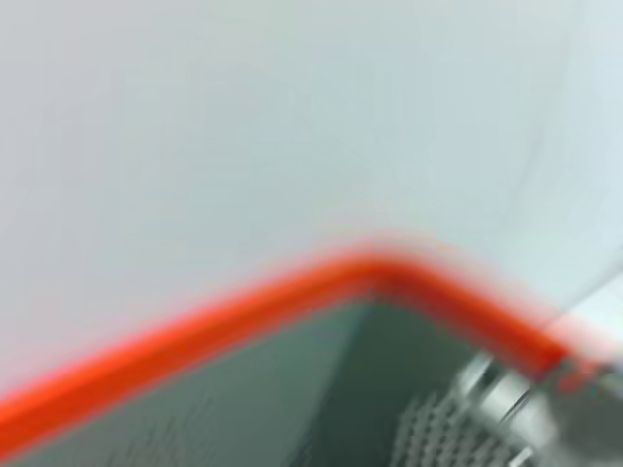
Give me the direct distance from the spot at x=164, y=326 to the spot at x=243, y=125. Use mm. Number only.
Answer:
102
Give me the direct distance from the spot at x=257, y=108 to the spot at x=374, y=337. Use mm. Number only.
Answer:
171
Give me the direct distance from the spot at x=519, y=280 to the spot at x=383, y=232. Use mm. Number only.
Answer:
210
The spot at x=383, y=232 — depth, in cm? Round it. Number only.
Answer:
36
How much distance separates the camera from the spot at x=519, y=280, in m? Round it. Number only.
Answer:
0.51
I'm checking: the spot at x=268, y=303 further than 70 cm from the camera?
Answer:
No.
